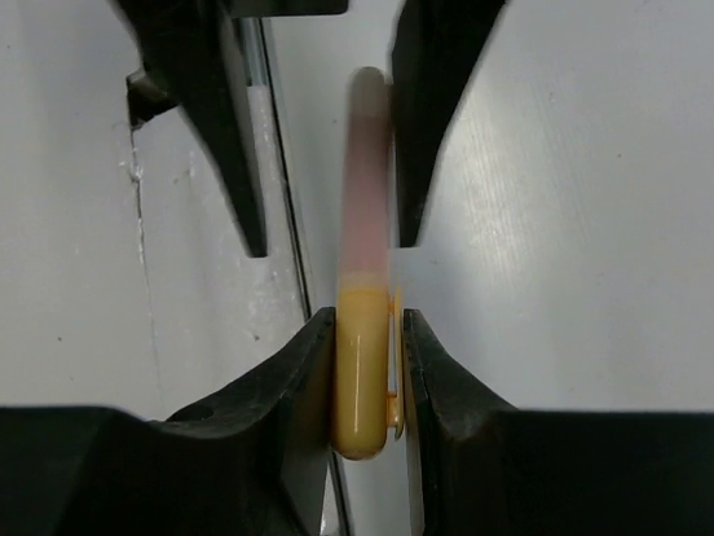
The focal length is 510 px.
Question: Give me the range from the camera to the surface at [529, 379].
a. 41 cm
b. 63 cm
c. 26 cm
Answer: a. 41 cm

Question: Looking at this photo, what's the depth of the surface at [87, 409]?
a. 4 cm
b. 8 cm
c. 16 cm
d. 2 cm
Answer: a. 4 cm

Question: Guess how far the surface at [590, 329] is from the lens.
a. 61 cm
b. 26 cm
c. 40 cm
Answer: c. 40 cm

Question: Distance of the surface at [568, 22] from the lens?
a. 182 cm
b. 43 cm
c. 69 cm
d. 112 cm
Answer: b. 43 cm

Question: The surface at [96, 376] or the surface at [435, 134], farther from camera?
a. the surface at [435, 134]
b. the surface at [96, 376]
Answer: b. the surface at [96, 376]

